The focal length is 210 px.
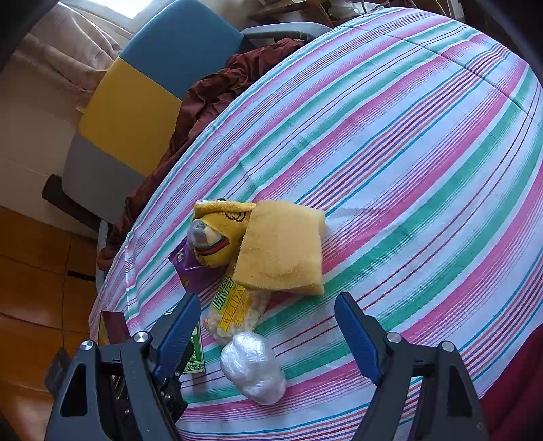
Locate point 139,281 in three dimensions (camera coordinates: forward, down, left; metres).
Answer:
(0.330, 0.083, 0.236)

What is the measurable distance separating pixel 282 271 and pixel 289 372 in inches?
3.61

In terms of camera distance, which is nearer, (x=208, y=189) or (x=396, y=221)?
(x=396, y=221)

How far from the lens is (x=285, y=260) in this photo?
0.428ft

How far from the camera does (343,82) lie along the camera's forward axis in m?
0.194

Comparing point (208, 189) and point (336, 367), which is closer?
point (336, 367)

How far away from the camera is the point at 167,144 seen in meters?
0.763

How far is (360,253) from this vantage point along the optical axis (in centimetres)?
14.4

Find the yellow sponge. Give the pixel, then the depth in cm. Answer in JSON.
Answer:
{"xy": [281, 247], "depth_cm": 13.4}

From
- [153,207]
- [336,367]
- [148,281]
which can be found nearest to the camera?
[336,367]

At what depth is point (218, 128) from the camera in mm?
313

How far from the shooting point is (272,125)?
240 mm

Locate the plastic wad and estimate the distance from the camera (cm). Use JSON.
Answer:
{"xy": [253, 367], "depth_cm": 13.3}

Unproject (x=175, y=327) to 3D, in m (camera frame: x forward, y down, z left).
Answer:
(0.082, 0.041, 0.041)

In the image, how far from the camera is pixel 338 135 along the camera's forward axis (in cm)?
18.2

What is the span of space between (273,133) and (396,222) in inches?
6.98

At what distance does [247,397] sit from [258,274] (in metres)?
0.104

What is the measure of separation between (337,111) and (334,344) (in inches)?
8.91

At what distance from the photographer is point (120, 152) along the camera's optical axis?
27.65 inches
